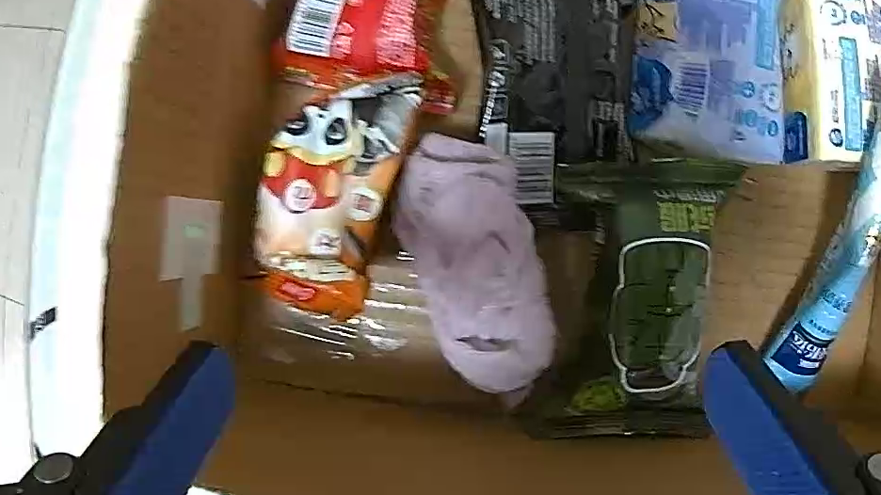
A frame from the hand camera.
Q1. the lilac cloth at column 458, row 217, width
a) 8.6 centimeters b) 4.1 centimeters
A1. b)

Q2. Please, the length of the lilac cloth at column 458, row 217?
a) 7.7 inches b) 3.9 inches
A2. b)

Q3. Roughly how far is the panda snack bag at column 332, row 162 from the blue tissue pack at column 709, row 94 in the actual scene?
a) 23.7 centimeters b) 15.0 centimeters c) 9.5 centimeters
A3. b)

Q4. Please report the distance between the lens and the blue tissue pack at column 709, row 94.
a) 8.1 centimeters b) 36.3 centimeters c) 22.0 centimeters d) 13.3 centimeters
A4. c)

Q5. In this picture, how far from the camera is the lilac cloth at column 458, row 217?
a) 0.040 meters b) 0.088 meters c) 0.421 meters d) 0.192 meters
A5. d)

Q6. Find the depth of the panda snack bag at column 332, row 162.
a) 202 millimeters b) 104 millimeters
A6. a)

